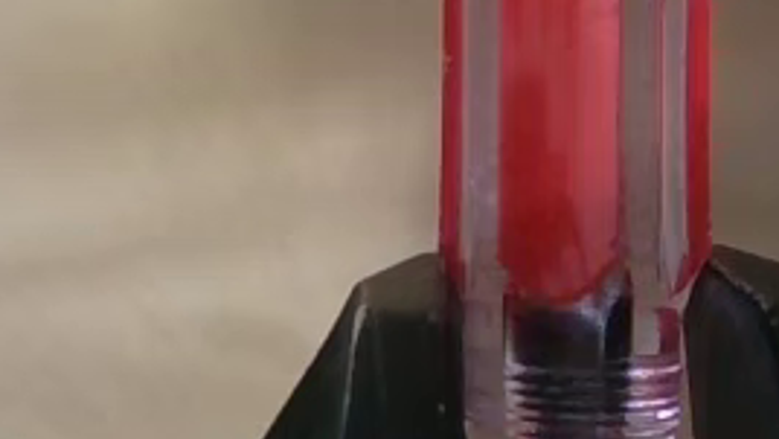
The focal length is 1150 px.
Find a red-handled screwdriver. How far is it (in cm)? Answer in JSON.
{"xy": [574, 100], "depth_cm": 9.4}
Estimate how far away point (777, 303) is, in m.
0.08
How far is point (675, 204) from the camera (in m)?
0.10
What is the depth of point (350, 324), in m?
0.09
